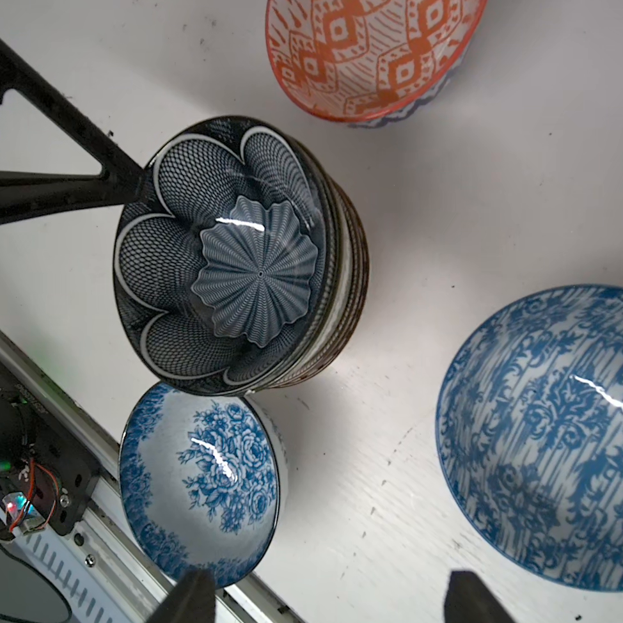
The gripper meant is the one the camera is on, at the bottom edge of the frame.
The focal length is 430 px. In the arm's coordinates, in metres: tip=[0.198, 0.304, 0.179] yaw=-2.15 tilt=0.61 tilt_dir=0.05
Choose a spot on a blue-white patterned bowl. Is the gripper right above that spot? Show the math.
Blue-white patterned bowl: pixel (600, 421)
Spot straight below the gripper: (432, 446)
Offset right in the image ≈ 0.083 m
Offset up in the image ≈ 0.021 m
Image right, in the arm's axes = (cos(yaw), sin(yaw)) = (cos(-2.15), sin(-2.15)) = (-0.547, -0.837)
Image up, in the arm's axes = (-sin(yaw), cos(yaw)) = (0.837, -0.547)
Move = offset right × image right + offset up × image up = 0.083 × (-0.547, -0.837) + 0.021 × (0.837, -0.547) = (-0.028, -0.081) m
Goal = tip + move = (0.198, 0.304) + (-0.028, -0.081) = (0.170, 0.223) m
Length of the move = √((-0.028)² + (-0.081)²) = 0.086 m
Lined up (within 0.02 m)? 0.086 ≥ 0.02, so no
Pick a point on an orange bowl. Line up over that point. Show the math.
Orange bowl: pixel (370, 32)
Spot straight below the gripper: (432, 446)
Offset right in the image ≈ -0.035 m
Offset up in the image ≈ 0.231 m
Image right, in the arm's axes = (cos(yaw), sin(yaw)) = (cos(-2.15), sin(-2.15)) = (-0.547, -0.837)
Image up, in the arm's axes = (-sin(yaw), cos(yaw)) = (0.837, -0.547)
Move = offset right × image right + offset up × image up = -0.035 × (-0.547, -0.837) + 0.231 × (0.837, -0.547) = (0.212, -0.097) m
Goal = tip + move = (0.198, 0.304) + (0.212, -0.097) = (0.410, 0.207) m
Length of the move = √(0.212² + (-0.097)²) = 0.233 m
Lined up before the move (within 0.02 m)? 0.233 ≥ 0.02, so no
